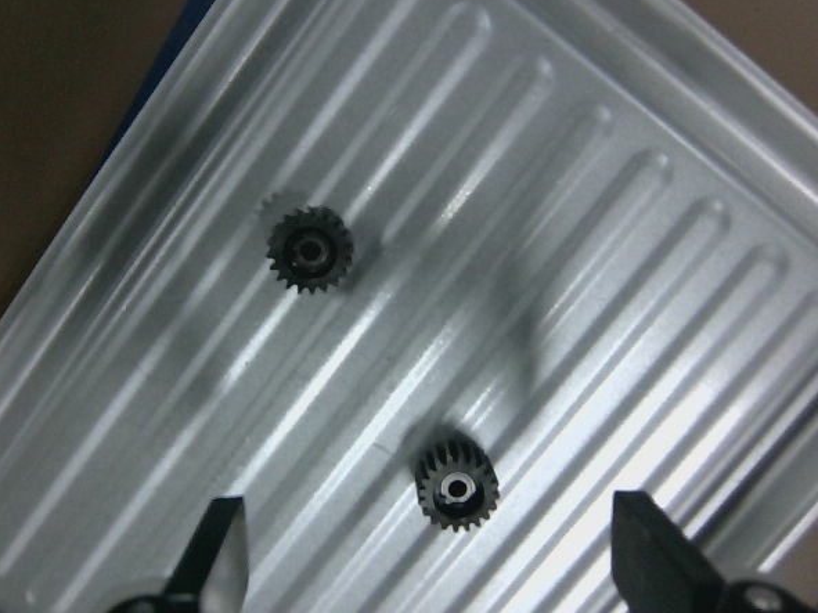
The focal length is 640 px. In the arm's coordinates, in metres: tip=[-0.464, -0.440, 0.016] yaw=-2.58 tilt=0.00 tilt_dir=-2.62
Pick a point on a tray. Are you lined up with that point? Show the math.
Tray: at (597, 226)
Spot straight below the gripper: (424, 502)
Error right in the picture ≈ 0.046 m
Error up in the picture ≈ 0.071 m
Picture right, in the arm's axes = (cos(yaw), sin(yaw)) = (cos(-2.58), sin(-2.58)) = (-0.846, -0.533)
Picture up, in the arm's axes = (-sin(yaw), cos(yaw)) = (0.533, -0.846)
Move = error right * picture right + error up * picture up = 0.046 * (-0.846, -0.533) + 0.071 * (0.533, -0.846) = (-0.001, -0.085) m
Goal = tip + move = (-0.464, -0.440) + (-0.001, -0.085) = (-0.465, -0.525) m
Length of the move = sqrt((-0.001)^2 + (-0.085)^2) = 0.085 m
Lined up (within 0.02 m)? 0.085 >= 0.02, so no
